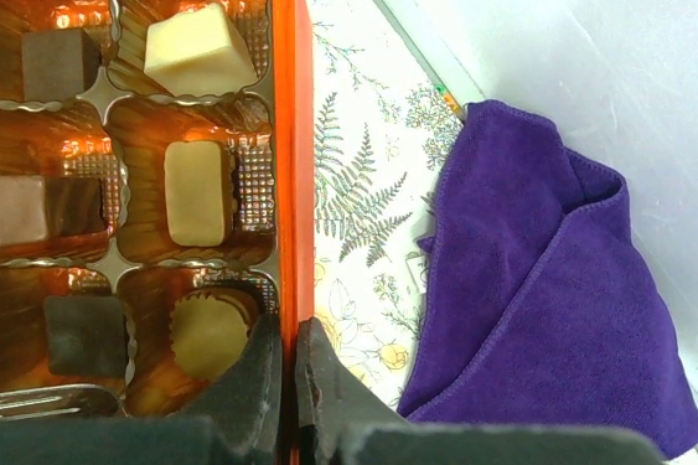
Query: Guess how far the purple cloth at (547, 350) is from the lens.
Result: About 30.7 cm.
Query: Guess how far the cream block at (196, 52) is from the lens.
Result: About 14.5 cm.
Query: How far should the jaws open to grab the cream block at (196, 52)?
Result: About 2.9 cm.
